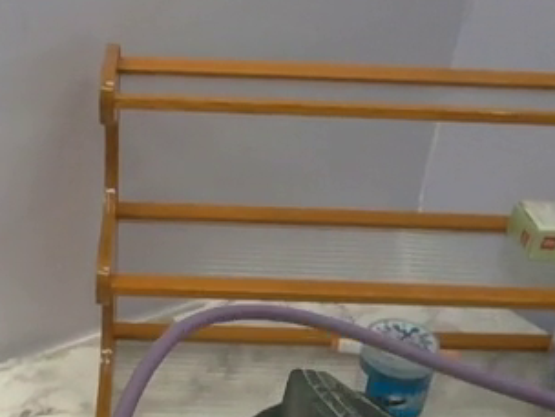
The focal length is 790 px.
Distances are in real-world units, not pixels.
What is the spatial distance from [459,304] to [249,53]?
0.317 m

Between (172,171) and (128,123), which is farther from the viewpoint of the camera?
(172,171)

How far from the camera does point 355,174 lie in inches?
38.23

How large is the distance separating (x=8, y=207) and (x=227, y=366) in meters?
0.263

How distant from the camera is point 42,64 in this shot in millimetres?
652

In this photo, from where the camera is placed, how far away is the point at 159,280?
24.04 inches

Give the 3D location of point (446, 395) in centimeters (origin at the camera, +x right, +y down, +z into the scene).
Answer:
(15.9, 18.1, 78.0)

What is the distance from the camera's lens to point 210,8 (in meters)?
0.740

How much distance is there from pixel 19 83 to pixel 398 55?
1.487 feet

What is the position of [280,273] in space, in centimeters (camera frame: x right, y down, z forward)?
(0.0, 5.8, 70.2)

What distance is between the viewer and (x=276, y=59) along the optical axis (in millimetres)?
816

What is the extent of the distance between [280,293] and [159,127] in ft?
0.739

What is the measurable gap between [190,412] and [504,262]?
1.013 ft

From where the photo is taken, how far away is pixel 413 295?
0.637 metres

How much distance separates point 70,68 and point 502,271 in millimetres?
413

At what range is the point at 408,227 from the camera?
756 millimetres

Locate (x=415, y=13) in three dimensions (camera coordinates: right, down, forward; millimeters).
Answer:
(144, -209, 921)

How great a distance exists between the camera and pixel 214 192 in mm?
835

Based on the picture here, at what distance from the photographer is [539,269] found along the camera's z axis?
71.8 cm
